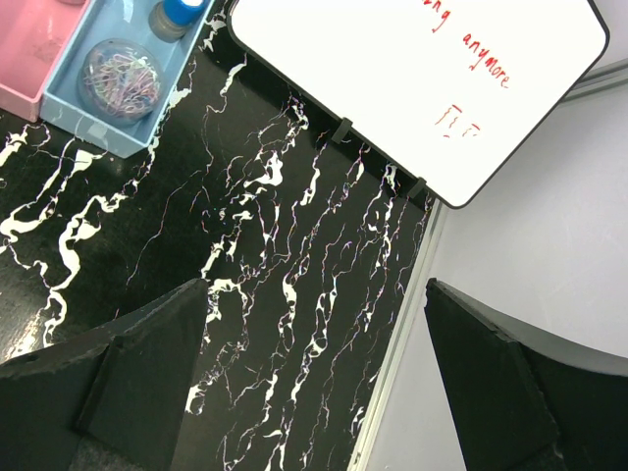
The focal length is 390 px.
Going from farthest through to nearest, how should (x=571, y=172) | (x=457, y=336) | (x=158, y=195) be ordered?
(x=571, y=172) → (x=158, y=195) → (x=457, y=336)

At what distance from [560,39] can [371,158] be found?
277mm

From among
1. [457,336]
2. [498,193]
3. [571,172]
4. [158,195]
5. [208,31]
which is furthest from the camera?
[498,193]

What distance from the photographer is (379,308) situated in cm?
52.7

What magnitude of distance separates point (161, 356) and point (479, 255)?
0.565 meters

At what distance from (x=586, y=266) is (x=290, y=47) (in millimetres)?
432

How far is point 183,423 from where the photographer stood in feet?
1.238

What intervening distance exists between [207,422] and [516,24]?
0.571m

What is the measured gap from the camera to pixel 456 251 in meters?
0.626

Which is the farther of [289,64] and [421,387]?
[421,387]

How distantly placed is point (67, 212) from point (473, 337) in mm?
346

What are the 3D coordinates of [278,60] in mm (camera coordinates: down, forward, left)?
(-191, 407, 42)

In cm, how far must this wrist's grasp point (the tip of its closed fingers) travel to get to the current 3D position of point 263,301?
29.1

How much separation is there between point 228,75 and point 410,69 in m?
0.211

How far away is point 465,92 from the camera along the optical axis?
1.594ft

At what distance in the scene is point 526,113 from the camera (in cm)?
52.4

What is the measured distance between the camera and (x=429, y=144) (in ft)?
1.678

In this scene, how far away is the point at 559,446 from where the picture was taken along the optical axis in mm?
68

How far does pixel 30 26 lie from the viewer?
31.4 cm

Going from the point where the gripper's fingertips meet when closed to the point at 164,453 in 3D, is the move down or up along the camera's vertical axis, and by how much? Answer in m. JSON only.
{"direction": "down", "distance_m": 0.042}

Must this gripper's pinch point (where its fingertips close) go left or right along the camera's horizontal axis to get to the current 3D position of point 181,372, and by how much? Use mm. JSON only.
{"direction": "left", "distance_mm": 42}

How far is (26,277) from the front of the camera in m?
0.310

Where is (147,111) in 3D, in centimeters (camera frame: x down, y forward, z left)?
(-11.1, 33.0, 14.7)

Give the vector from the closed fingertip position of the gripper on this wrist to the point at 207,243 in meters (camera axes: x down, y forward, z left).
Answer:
(-0.015, 0.247, 0.112)

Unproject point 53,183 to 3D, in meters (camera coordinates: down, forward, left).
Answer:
(-0.048, 0.323, 0.225)

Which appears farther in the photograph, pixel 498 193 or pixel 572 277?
pixel 498 193

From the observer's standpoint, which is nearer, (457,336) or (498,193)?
(457,336)
